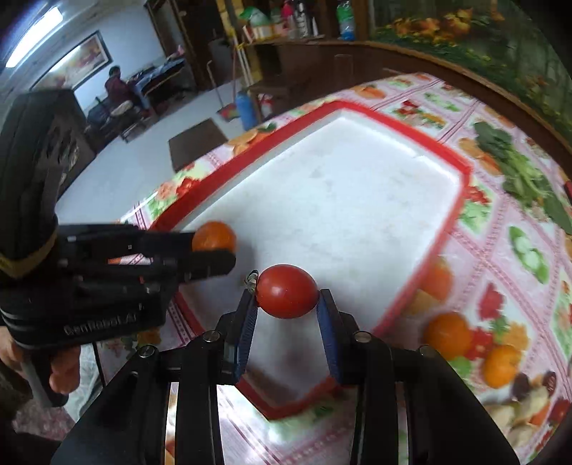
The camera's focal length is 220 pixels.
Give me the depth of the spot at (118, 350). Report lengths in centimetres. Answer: Depth: 14.9 centimetres.
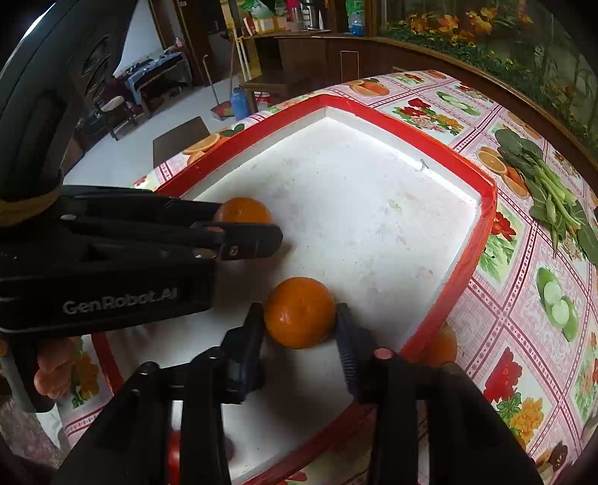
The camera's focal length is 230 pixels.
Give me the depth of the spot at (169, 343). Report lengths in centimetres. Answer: Depth: 12.3 centimetres.
